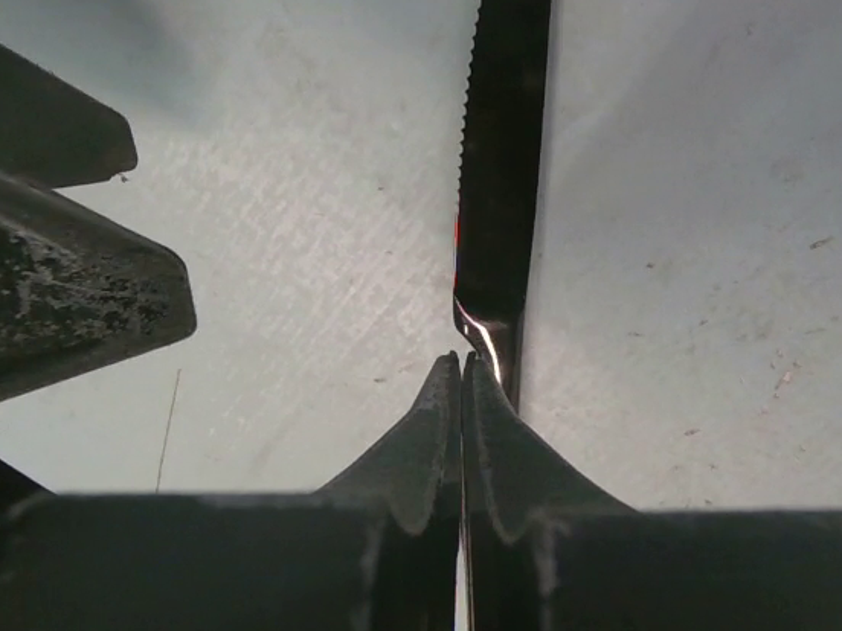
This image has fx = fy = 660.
10 cm forward along the gripper axis — would that still leave it short of the knife located at [510, 40]?
=> no
On which side, left or right, of the fingers is the knife located at [510, 40]?
=> right
